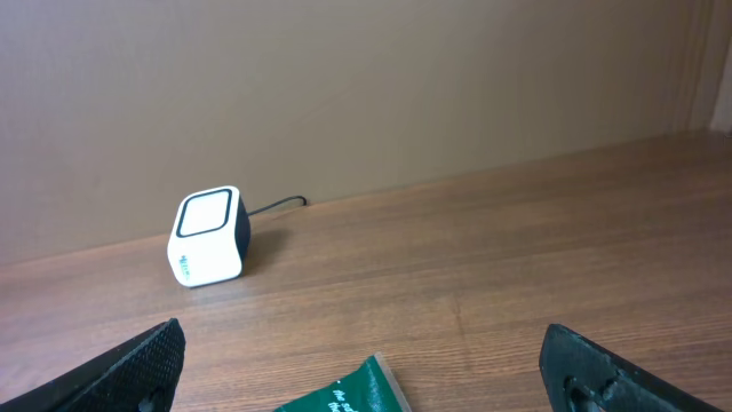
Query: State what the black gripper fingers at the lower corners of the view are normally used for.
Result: They are used for grasping and holding objects.
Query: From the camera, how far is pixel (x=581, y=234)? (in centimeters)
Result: 40.9 cm.
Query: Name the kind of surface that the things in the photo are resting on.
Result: They are on a brown wood-grain surface, like a tabletop.
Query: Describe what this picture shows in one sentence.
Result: A small white and dark box-shaped device with a black cable sits on a brown wood-grain surface near a plain wall, with a dark green item with white lettering partly in view at the bottom and black gripper fingers at the lower corners.
